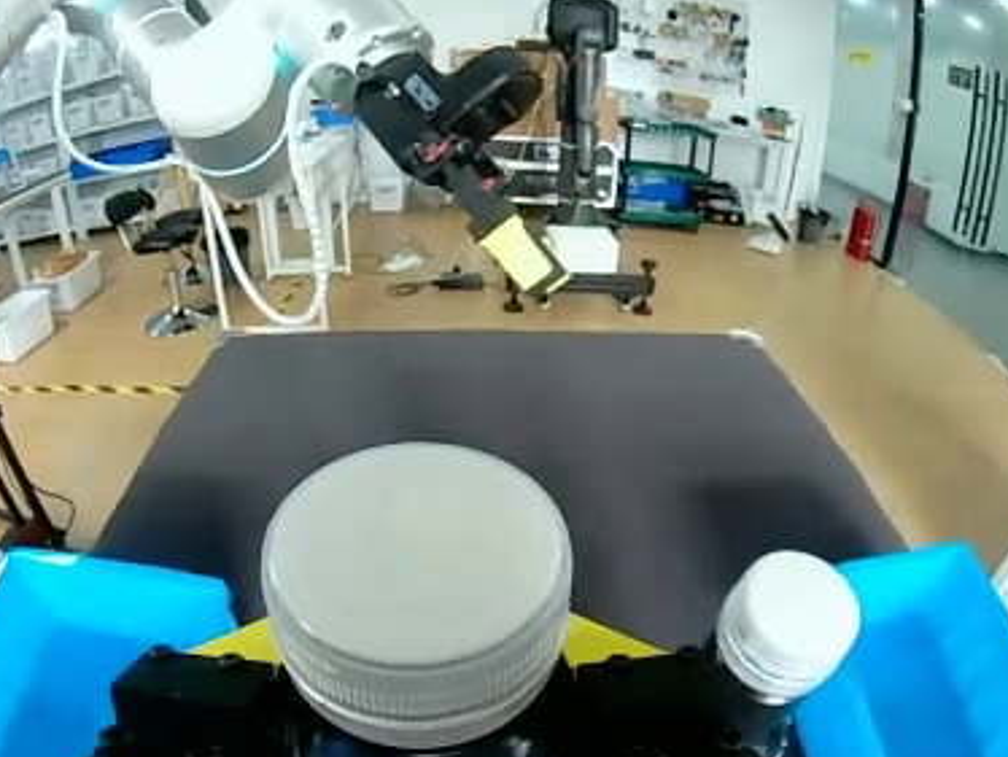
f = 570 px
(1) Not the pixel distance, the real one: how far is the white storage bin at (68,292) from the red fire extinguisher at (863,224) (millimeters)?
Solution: approx 5160 mm
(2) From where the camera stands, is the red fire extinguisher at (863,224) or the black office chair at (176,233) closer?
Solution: The black office chair is nearer the lens.
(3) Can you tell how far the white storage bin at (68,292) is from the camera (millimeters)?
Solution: Estimated at 2460 mm.
